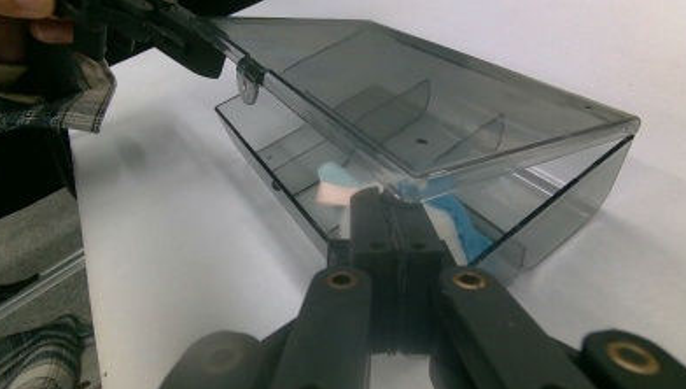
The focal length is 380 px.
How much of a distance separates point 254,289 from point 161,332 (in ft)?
0.162

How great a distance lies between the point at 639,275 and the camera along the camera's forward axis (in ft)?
0.500

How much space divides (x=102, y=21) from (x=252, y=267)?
151 mm

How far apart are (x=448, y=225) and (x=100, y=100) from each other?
260 millimetres

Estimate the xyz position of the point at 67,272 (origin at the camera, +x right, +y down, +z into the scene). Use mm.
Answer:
(-925, 261, 1272)

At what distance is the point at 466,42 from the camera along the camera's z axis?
310 millimetres

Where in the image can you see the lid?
[433,97]

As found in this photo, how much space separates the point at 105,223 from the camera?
25.6 centimetres

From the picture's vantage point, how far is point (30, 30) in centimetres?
23.5

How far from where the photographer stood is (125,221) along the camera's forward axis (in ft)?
0.829

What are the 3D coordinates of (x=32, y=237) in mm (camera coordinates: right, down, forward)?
(-1194, 165, 1459)

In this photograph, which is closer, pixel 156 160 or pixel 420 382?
pixel 420 382

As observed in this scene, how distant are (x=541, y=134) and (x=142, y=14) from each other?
205 mm

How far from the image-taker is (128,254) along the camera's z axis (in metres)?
0.231

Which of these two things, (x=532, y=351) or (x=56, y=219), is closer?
(x=532, y=351)

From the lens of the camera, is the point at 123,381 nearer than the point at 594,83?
Yes

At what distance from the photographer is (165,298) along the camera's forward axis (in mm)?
201

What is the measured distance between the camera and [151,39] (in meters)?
0.210
